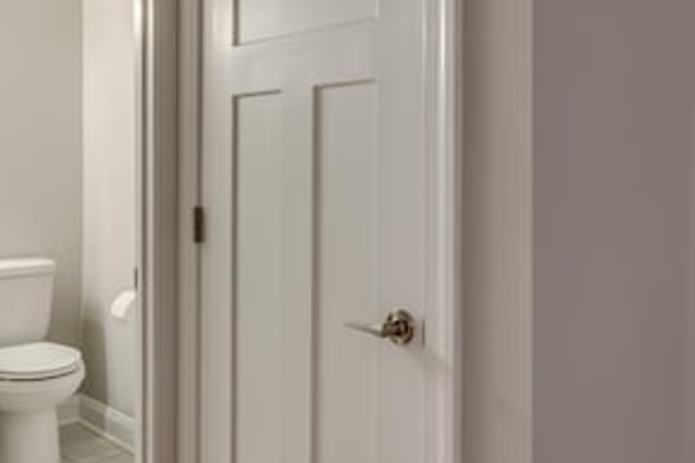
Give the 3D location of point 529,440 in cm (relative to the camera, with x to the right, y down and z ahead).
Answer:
(30, 34, 118)

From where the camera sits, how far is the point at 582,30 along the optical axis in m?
1.22

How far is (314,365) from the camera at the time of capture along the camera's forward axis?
1611 millimetres

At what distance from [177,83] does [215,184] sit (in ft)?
1.01

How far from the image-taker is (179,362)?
2013mm

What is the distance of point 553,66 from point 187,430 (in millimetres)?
1370

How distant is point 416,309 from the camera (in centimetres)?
134

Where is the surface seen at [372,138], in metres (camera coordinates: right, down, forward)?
(0.06, -0.18, 1.43)

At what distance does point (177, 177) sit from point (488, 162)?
1030mm

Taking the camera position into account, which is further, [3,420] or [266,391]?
[3,420]

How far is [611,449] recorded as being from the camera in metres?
1.32

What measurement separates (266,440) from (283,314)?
0.99 feet

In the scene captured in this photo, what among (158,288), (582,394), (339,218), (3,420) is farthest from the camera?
(3,420)

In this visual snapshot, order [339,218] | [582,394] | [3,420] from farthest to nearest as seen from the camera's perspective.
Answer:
[3,420]
[339,218]
[582,394]

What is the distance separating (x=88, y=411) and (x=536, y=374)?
9.88 feet

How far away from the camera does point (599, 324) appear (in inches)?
50.5

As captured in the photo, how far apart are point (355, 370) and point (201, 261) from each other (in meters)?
0.63

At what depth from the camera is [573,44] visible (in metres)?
1.20

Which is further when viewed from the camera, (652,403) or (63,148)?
(63,148)

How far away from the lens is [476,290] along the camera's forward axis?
1.24 m

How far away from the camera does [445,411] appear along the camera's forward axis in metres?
1.29

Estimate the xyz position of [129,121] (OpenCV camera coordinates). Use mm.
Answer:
(-943, -498, 3409)

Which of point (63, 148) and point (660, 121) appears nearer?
point (660, 121)
